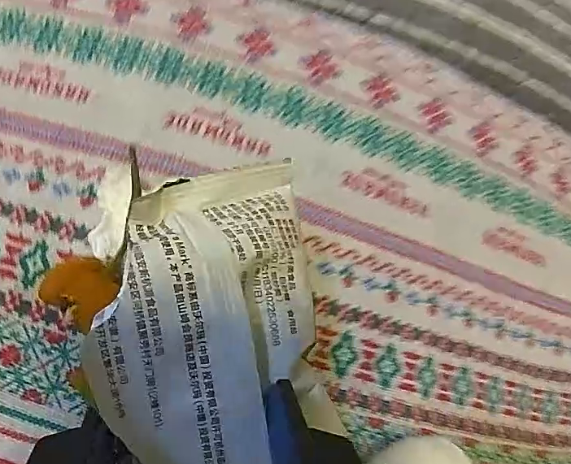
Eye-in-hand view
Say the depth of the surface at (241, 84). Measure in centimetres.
Approximately 19.4 cm

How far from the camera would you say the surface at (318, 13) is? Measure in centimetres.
Approximately 22.4 cm

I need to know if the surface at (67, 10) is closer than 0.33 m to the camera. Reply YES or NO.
YES

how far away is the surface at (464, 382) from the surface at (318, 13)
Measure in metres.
Approximately 0.174 m

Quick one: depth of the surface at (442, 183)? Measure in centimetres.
Approximately 21.2 cm

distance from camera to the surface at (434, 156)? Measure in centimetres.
Approximately 21.5 cm

